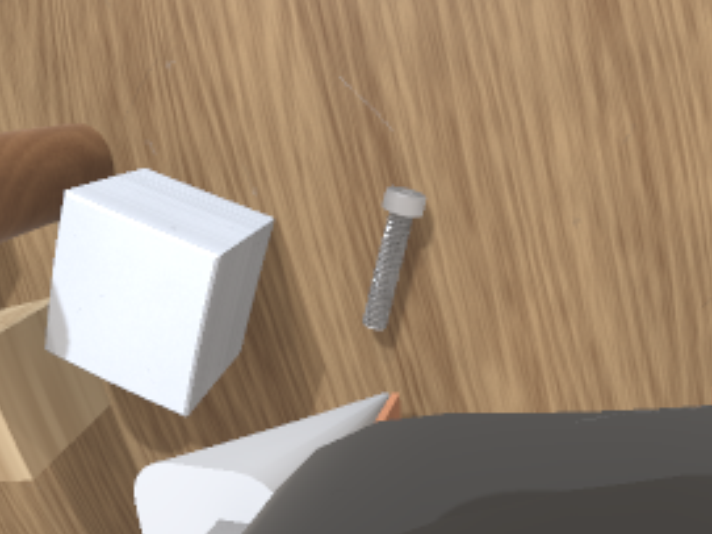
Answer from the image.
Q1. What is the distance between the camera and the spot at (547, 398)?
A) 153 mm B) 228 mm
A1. A)

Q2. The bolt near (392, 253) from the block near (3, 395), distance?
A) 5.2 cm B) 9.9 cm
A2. B)

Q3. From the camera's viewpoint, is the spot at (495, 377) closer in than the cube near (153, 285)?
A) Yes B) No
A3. B)

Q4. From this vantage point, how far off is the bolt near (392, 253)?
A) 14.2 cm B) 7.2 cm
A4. A)

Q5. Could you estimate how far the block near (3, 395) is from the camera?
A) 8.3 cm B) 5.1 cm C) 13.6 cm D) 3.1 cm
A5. C)

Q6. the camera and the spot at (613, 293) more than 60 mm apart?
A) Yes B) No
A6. A)

